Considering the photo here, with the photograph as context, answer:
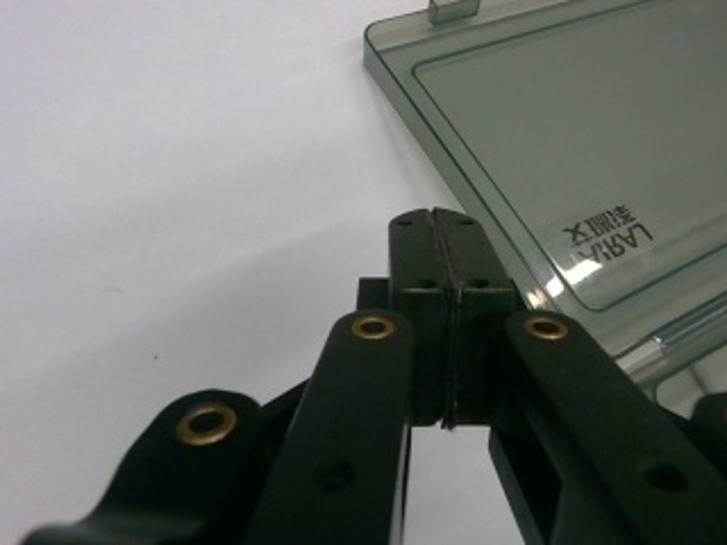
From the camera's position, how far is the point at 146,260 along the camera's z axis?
5.75 inches

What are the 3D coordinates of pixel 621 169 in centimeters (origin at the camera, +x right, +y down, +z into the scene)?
(9.3, -3.7, 17.2)

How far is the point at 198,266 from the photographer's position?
0.483ft

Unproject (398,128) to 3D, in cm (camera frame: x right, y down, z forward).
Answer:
(1.3, -5.1, 17.4)

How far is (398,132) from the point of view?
17.3 centimetres

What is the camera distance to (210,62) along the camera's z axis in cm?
17.2

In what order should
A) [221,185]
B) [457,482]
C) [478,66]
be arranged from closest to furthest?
[457,482] → [221,185] → [478,66]

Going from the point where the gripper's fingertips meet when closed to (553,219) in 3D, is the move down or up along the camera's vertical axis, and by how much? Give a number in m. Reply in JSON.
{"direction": "up", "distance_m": 0.019}

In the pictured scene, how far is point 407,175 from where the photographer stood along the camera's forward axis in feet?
0.550

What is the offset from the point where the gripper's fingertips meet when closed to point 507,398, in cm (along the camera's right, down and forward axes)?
(0.6, 1.8, -3.3)

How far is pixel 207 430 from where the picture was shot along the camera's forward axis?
2.44 inches

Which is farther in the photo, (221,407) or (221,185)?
(221,185)

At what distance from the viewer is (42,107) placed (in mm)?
158

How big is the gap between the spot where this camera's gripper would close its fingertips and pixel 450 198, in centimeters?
6.3

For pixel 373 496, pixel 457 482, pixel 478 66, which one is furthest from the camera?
pixel 478 66

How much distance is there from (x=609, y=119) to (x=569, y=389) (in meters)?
0.156

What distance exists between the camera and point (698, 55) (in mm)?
202

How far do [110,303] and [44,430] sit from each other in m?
0.035

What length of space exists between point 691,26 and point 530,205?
137 millimetres

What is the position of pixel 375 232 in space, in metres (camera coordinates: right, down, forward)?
(0.004, -0.013, 0.158)

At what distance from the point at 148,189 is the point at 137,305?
0.120 ft

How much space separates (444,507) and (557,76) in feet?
0.523

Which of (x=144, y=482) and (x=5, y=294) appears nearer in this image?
(x=144, y=482)

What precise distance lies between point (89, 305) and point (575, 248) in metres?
0.143

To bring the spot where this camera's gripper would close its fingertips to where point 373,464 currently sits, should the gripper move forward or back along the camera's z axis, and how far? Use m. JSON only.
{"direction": "back", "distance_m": 0.058}

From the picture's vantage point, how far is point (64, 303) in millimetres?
139
